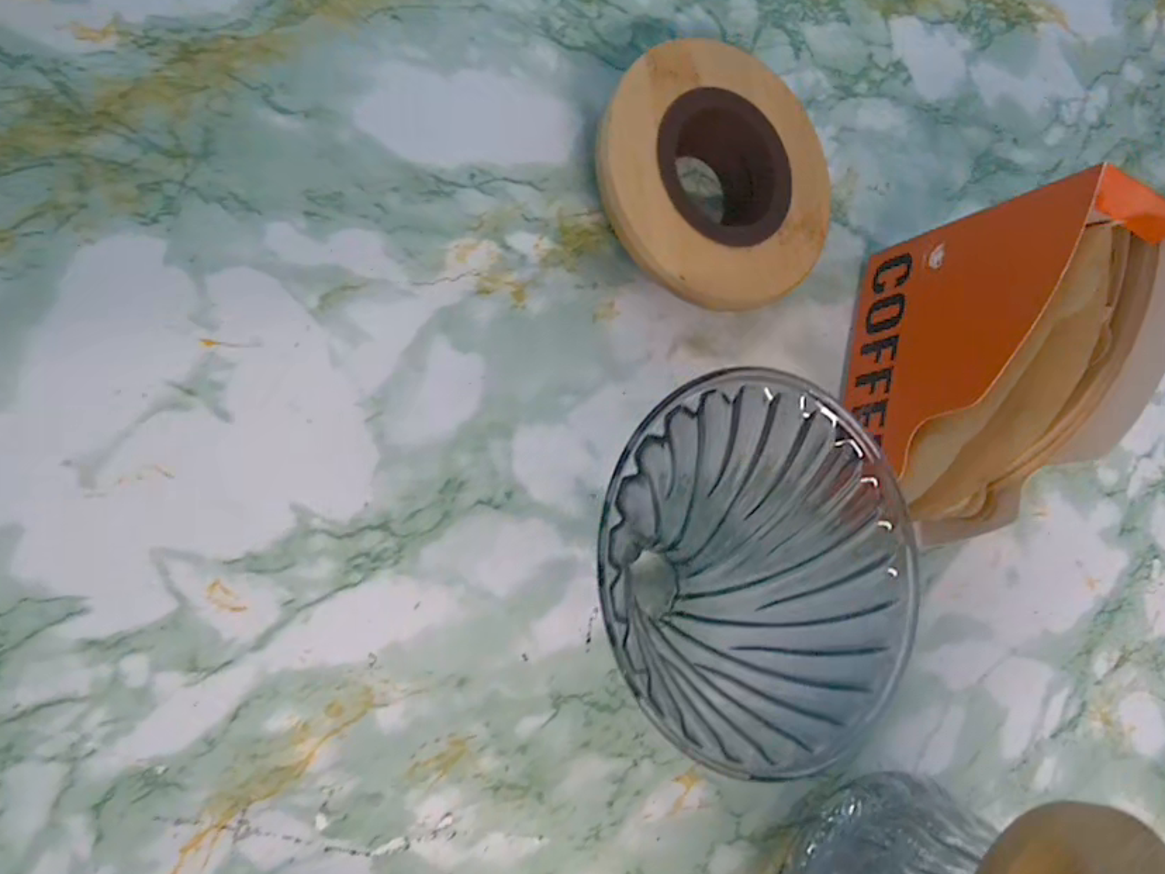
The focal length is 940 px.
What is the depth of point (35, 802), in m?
0.25
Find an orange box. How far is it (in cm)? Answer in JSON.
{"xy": [956, 292], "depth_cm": 36.3}
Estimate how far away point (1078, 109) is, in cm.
51.5
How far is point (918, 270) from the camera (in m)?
0.39
